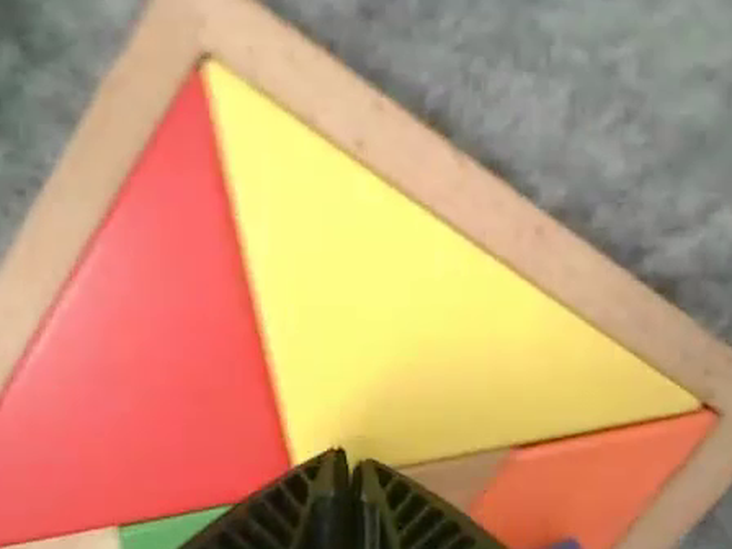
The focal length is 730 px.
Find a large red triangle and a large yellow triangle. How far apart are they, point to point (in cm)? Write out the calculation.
Large red triangle: pixel (136, 412), depth ≈ 12.6 cm
Large yellow triangle: pixel (415, 352), depth ≈ 12.4 cm
Offset across the image ≈ 4.9 cm
Depth offset = 12.6 - 12.4 = 0.2 cm
Distance = √(offset across the image² + depth offset²) = √(4.9² + 0.2²) = 4.9 cm
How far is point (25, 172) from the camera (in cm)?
13.2
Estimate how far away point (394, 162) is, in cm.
11.5
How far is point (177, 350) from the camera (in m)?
0.123
